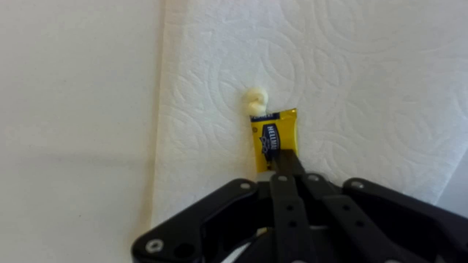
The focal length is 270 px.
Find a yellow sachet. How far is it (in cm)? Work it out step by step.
Pixel: (273, 126)
Endpoints: (253, 143), (296, 138)
Size in the image = sqrt((296 - 253)^2 + (143 - 138)^2) = 43 px
Real size ≈ 2.6 cm
Distance = focal length * real size / size in the image = 270 * 2.6 / 43 = 16.3 cm
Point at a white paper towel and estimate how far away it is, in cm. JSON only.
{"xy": [359, 61], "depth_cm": 14.9}
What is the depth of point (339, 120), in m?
0.162
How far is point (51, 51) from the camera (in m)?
0.164
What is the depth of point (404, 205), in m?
0.105
